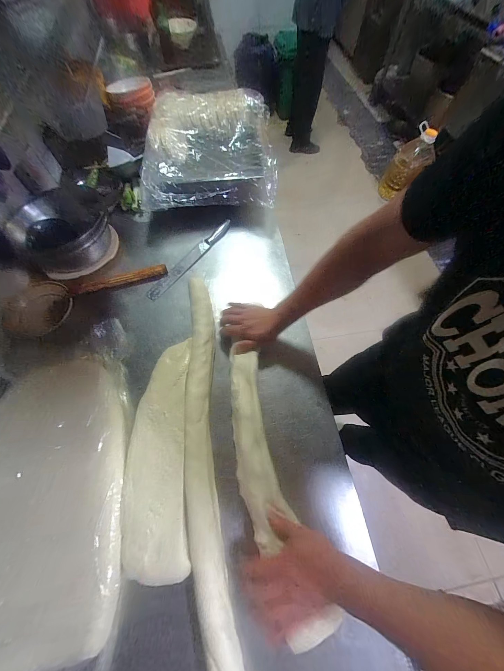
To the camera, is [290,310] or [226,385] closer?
[290,310]

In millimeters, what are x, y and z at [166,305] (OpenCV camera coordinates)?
(-244, -88, 691)

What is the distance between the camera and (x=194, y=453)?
49.8 centimetres

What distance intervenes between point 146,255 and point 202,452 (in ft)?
2.015

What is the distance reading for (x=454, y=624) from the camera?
277 mm

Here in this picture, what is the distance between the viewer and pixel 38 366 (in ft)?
1.960

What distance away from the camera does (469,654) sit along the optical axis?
0.843 ft

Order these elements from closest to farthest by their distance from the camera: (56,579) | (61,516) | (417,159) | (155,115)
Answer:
(56,579)
(61,516)
(155,115)
(417,159)

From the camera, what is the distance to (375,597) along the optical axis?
0.334 metres

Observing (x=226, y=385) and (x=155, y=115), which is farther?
(x=155, y=115)

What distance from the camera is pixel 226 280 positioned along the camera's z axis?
2.365ft

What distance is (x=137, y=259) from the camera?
76.7cm

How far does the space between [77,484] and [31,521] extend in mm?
85

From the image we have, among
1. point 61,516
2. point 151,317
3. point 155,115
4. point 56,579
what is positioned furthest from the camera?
point 155,115

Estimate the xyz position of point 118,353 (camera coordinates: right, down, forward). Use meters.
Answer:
(-0.342, 0.044, 0.618)

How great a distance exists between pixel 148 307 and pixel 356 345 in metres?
1.196

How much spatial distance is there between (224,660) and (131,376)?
52.0 centimetres

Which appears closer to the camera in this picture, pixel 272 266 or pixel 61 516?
pixel 61 516

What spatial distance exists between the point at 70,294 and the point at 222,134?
728mm

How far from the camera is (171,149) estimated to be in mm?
764

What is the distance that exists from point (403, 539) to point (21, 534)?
1416 mm

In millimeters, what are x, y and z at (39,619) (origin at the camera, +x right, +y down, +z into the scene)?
(-337, 453, 397)

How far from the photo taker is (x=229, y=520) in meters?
0.477
